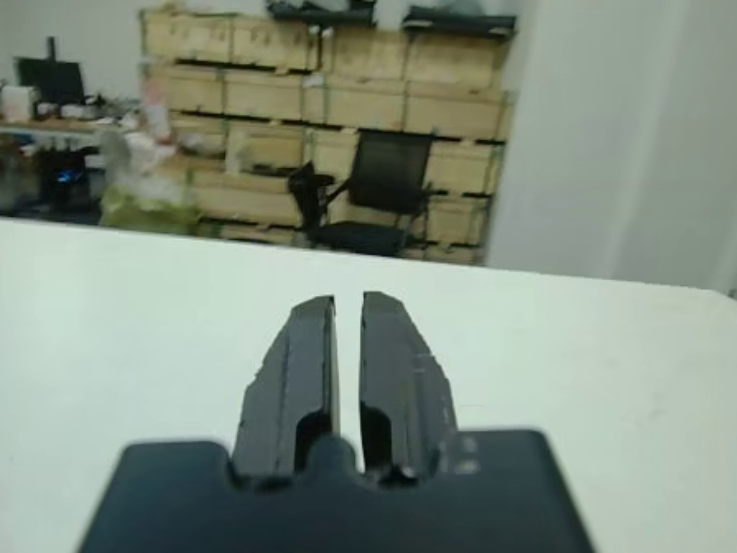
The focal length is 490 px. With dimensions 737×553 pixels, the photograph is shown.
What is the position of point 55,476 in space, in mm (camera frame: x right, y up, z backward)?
(-149, -94, -217)

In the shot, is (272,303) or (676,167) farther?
(676,167)

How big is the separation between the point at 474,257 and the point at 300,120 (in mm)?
1122

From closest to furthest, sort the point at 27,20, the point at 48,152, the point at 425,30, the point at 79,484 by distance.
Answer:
1. the point at 79,484
2. the point at 425,30
3. the point at 48,152
4. the point at 27,20

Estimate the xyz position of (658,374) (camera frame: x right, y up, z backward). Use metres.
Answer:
(0.234, -0.079, -0.399)

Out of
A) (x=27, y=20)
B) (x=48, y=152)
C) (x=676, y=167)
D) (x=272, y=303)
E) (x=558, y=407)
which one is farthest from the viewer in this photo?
(x=27, y=20)

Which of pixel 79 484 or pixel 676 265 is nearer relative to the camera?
pixel 79 484

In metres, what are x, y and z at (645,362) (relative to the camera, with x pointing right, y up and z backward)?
(0.235, -0.074, -0.420)

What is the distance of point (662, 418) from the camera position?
1.078 ft

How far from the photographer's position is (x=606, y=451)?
28.5cm

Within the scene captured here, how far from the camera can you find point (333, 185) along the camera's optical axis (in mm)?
2313

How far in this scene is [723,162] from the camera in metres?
2.205

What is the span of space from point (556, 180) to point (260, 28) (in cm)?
161.2

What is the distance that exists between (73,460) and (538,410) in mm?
277

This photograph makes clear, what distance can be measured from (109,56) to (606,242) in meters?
3.486

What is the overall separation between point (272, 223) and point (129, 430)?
90.98 inches

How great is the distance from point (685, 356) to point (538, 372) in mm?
162

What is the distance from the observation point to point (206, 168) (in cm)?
248.6

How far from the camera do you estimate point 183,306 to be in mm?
441

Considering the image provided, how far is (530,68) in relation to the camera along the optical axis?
2245 millimetres

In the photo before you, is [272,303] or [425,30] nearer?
[272,303]

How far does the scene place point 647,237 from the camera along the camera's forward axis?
2.307 meters

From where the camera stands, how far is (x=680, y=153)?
2.216m
